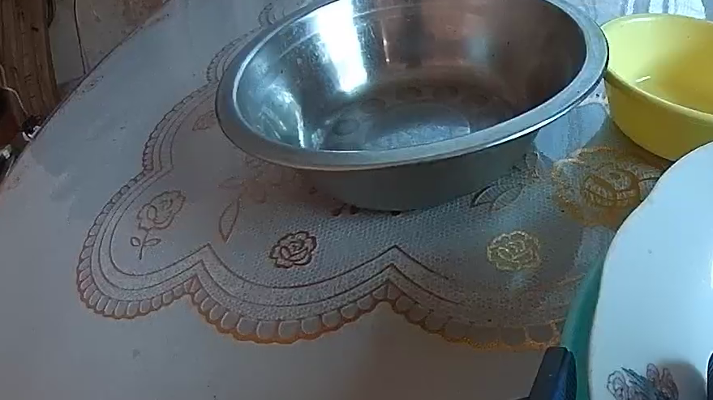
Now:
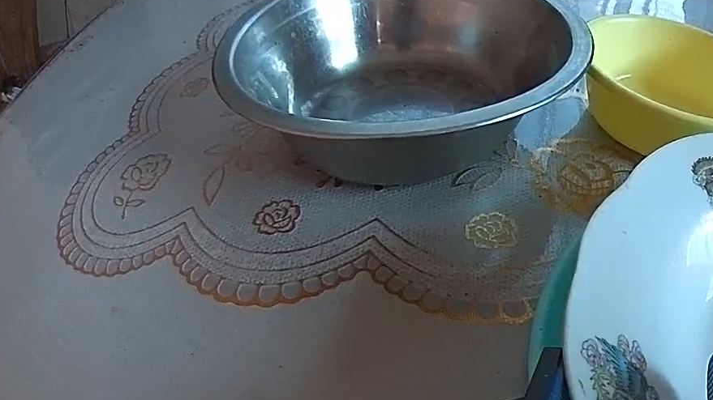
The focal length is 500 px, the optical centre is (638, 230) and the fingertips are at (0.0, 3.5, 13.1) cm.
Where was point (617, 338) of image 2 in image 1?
[646, 367]
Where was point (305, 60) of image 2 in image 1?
[313, 86]
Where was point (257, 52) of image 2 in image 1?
[261, 84]
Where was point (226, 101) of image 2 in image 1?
[231, 138]
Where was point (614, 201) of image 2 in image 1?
[639, 215]
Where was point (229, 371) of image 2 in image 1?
out of view
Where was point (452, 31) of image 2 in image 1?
[461, 44]
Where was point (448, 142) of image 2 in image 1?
[463, 163]
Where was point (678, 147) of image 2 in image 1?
[705, 153]
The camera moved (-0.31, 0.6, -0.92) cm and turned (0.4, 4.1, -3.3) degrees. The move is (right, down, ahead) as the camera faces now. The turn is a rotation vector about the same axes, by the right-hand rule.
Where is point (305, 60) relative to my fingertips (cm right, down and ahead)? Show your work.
Same point in image 1: (313, 86)
Lens distortion: too large to triangulate
Depth ~ 20.1 cm
Right of the camera ~ -16.9 cm
Down from the camera ~ -8.7 cm
From the fingertips = (right, down, depth) - fingertips = (-16.9, -8.7, 20.1) - (0.0, 3.5, 13.1) = (-16.9, -12.2, 7.0) cm
Would the fingertips close on that exact spot? no
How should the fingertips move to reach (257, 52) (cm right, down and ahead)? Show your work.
Same point in image 1: (261, 84)
Lens distortion: too large to triangulate
Depth ~ 16.6 cm
Right of the camera ~ -17.3 cm
Down from the camera ~ -8.1 cm
From the fingertips = (right, down, depth) - fingertips = (-17.3, -8.1, 16.6) - (0.0, 3.5, 13.1) = (-17.3, -11.6, 3.5) cm
Would the fingertips close on that exact spot? no
